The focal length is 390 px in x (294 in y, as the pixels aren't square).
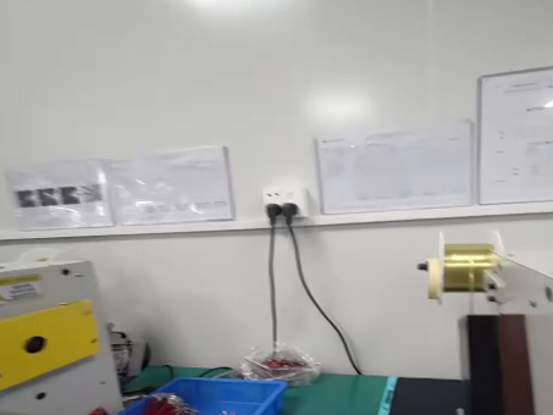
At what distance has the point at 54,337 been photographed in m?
0.554

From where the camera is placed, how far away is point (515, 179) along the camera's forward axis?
2.224 ft

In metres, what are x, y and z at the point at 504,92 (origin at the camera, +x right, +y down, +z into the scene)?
(0.402, -0.265, 0.693)

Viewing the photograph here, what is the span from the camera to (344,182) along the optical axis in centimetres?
82.6

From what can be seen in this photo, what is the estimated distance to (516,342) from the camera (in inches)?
9.85

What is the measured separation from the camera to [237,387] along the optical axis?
69.7cm

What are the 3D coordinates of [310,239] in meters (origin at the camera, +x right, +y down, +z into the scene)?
(0.075, 0.091, 0.824)

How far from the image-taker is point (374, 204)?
2.568 feet

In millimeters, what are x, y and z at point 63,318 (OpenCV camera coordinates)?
(-303, 213, 578)

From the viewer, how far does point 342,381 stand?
2.494 feet

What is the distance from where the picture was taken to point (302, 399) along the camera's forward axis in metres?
0.671

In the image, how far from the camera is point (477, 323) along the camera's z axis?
27.1cm
